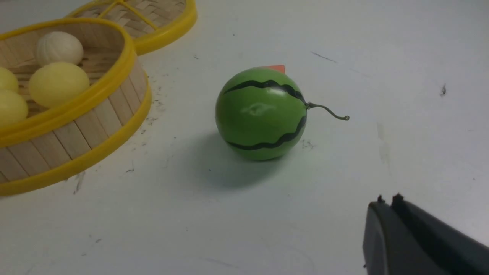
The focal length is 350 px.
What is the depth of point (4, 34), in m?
0.41
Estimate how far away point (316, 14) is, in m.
0.50
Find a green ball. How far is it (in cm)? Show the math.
Position in the image: (262, 107)
Edges: (228, 80), (293, 145)
Span in the image = √((293 − 228)² + (145 − 80)²) = 92 px
True span ≈ 7.2 cm
Distance = focal length × true span / span in the image = 350 × 7.2 / 92 = 27.4 cm
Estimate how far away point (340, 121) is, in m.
0.33
